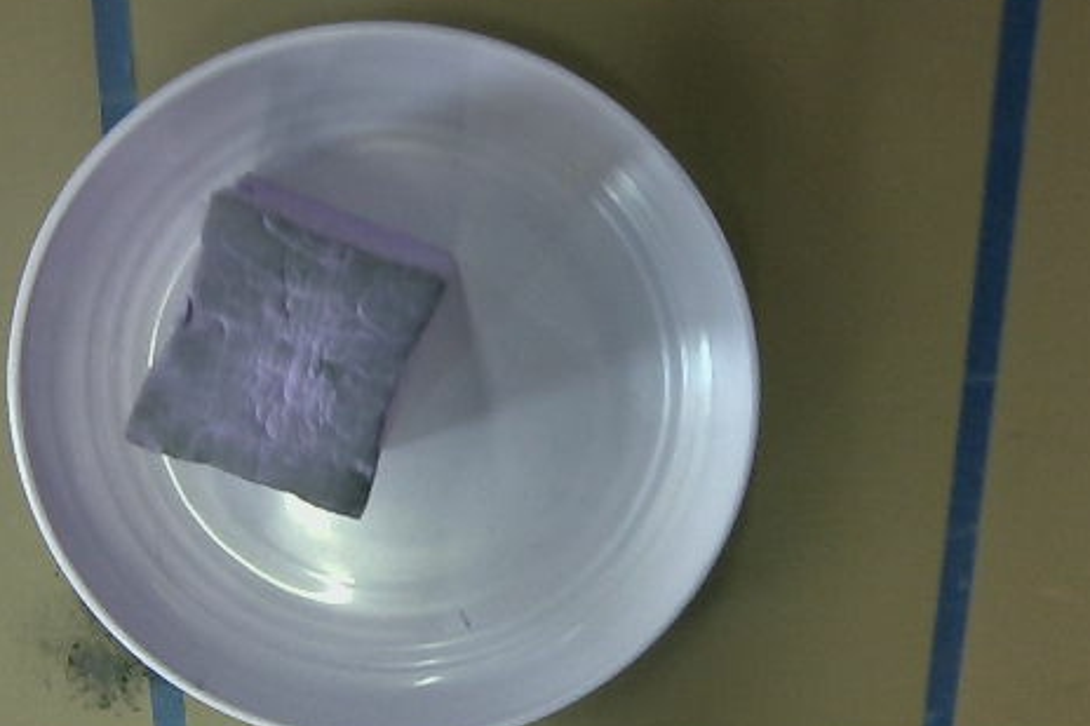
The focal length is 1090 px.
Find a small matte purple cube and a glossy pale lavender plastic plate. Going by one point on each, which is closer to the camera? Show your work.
Small matte purple cube: pixel (273, 381), depth ≈ 28.9 cm
Glossy pale lavender plastic plate: pixel (567, 461), depth ≈ 33.2 cm
Depths: 28.9 < 33.2
Answer: small matte purple cube
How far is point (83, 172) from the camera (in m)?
0.29
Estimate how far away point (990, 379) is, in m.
0.33
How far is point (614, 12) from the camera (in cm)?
30.3
